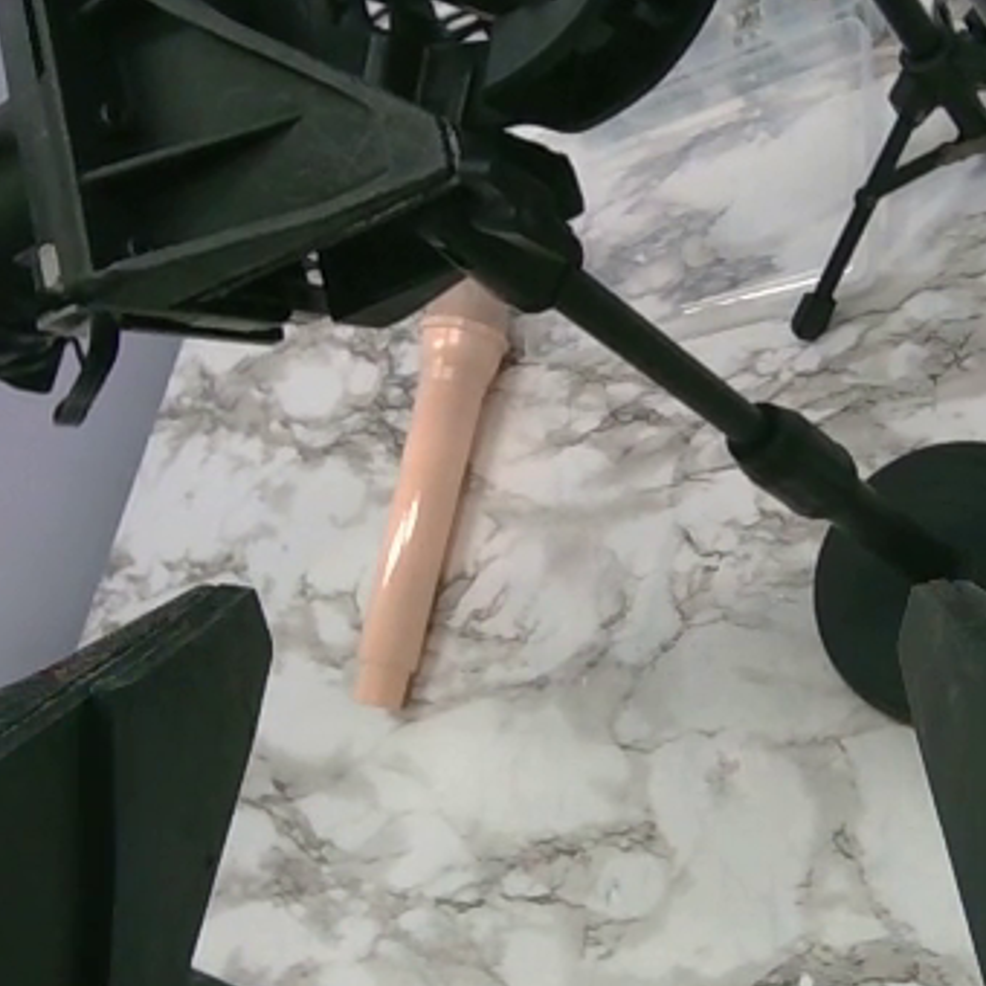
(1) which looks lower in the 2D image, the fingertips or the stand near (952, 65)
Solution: The fingertips are lower in the 2D image.
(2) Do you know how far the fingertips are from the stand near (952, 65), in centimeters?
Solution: The gap is 36.4 centimeters.
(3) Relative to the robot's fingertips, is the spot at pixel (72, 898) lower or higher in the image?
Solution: The spot at pixel (72, 898) is lower in the image.
